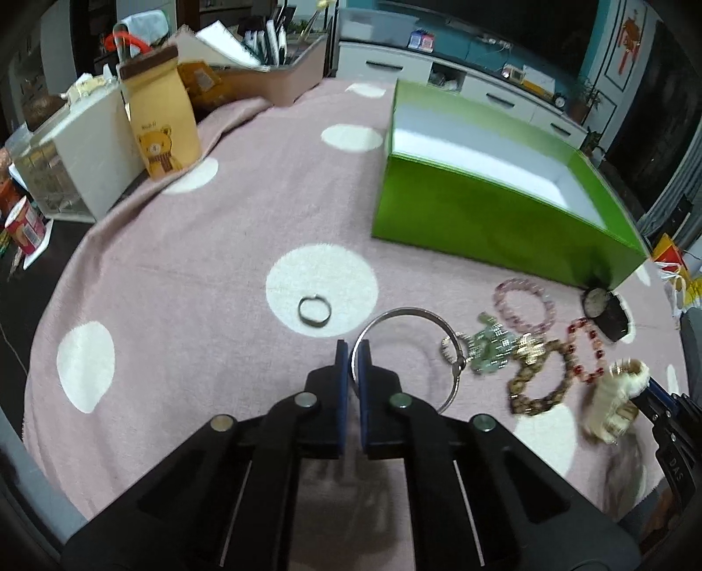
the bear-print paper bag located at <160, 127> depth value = 17.8 centimeters
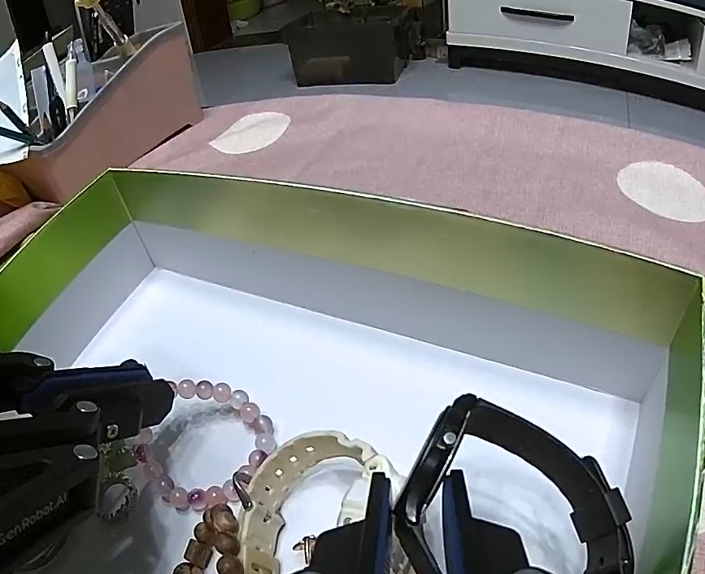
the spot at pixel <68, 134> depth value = 34.4 centimeters
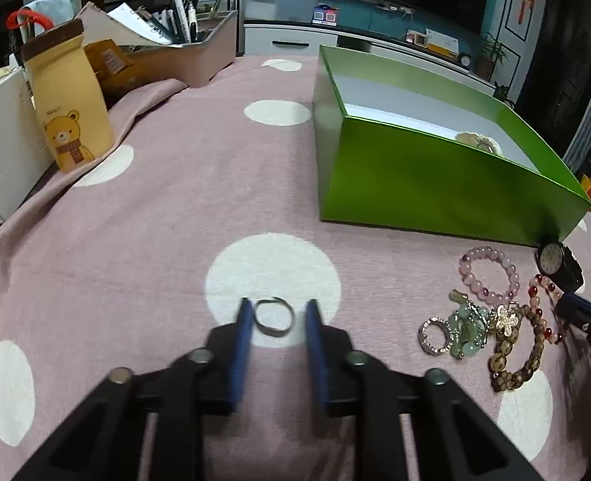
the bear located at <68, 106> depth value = 14.0 centimeters
